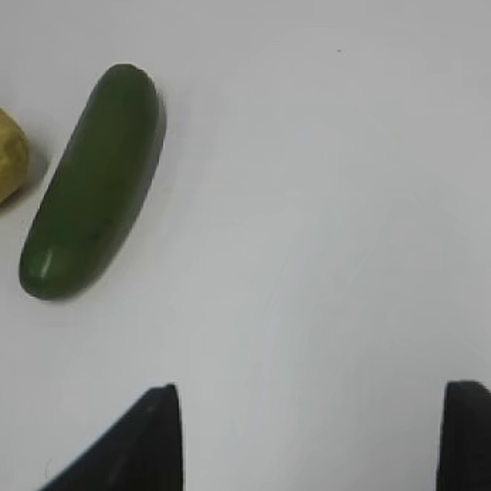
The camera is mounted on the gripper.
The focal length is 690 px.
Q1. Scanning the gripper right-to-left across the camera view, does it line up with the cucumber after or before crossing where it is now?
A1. after

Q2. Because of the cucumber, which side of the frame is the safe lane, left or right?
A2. right

